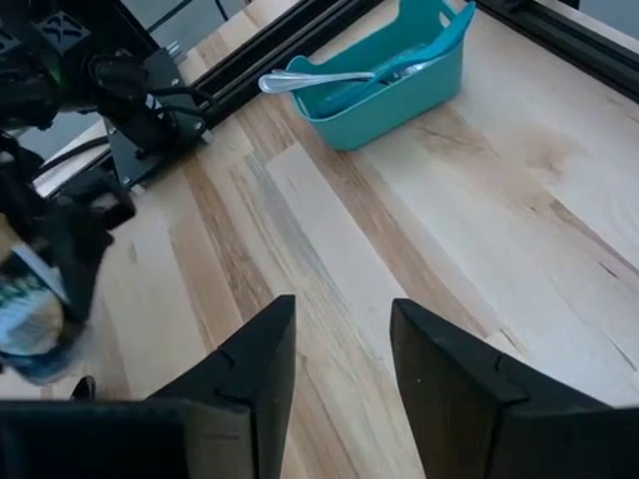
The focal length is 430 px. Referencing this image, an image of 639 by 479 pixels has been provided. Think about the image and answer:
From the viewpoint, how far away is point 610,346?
0.894ft

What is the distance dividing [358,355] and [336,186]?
0.160 metres

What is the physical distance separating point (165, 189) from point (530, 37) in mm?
408

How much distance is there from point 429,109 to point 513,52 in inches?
3.54

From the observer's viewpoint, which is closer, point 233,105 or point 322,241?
point 322,241

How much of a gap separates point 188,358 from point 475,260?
0.858ft

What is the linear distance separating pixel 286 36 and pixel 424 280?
36.5cm

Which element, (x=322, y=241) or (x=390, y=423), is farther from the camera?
(x=322, y=241)

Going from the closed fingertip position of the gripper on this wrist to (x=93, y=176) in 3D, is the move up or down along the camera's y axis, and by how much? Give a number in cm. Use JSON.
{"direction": "up", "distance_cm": 6.4}

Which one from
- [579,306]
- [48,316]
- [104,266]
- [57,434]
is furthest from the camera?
[104,266]

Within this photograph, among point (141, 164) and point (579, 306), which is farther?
point (141, 164)

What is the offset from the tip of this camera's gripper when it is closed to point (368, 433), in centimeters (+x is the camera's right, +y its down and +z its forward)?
(2.7, 11.7, 19.4)

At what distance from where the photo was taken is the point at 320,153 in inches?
17.15

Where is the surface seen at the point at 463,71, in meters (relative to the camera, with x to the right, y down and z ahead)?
(0.136, -0.159, 0.411)

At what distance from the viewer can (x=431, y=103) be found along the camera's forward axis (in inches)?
15.56

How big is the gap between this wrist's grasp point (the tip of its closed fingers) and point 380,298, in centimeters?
24.0

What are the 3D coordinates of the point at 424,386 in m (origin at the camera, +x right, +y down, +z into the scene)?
(0.020, 0.028, 0.082)

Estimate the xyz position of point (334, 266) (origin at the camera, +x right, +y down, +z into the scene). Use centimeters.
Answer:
(1.3, 2.4, 37.3)

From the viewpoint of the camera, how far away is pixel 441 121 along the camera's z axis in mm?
395

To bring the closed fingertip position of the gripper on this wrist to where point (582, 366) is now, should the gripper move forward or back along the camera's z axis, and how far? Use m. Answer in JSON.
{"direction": "forward", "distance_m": 0.164}

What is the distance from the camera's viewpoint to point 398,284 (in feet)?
1.128

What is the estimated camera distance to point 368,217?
381 mm

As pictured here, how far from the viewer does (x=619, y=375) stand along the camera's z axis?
264mm

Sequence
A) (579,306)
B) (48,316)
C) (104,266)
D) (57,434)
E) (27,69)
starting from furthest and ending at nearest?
1. (104,266)
2. (27,69)
3. (579,306)
4. (48,316)
5. (57,434)

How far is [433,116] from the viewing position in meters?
0.402

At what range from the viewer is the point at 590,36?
1.171 feet

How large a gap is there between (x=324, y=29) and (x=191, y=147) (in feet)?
0.682
